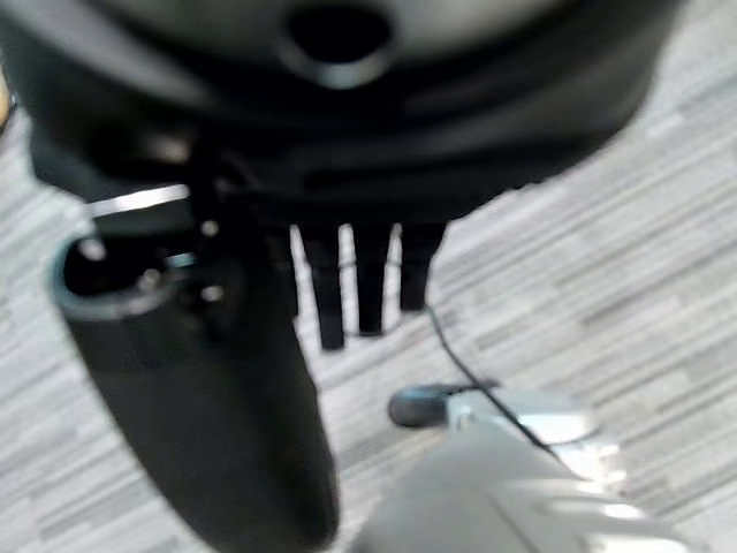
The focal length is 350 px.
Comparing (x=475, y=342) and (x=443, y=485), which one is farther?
(x=475, y=342)

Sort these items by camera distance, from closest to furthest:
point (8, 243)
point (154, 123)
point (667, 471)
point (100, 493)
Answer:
1. point (154, 123)
2. point (667, 471)
3. point (100, 493)
4. point (8, 243)

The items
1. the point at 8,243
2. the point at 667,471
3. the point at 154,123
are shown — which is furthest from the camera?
the point at 8,243

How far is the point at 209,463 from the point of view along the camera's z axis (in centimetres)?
6.8

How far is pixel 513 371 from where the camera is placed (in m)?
0.562

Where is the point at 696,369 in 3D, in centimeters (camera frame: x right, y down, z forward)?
(50.9, 12.4, 52.5)

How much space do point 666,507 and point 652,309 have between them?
0.299m

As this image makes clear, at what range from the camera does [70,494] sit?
69.7 cm

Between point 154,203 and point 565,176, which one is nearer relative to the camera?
point 154,203

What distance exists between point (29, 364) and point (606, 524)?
109.0 centimetres

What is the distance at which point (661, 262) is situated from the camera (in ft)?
1.819

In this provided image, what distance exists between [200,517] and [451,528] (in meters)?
0.091

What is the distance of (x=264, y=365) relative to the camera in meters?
0.067

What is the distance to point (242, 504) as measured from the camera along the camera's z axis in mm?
74

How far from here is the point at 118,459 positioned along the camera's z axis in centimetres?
67.8

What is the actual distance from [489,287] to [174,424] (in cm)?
58.1

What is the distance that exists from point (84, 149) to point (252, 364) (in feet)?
0.139

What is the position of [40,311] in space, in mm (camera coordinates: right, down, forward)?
(-761, 52, 794)

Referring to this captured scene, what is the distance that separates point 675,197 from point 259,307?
0.743m

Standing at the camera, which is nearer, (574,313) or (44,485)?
(574,313)

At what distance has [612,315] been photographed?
556mm

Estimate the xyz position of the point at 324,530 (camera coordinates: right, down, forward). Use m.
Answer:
(-0.011, 0.062, 0.088)

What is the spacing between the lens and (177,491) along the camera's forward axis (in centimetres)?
7.1
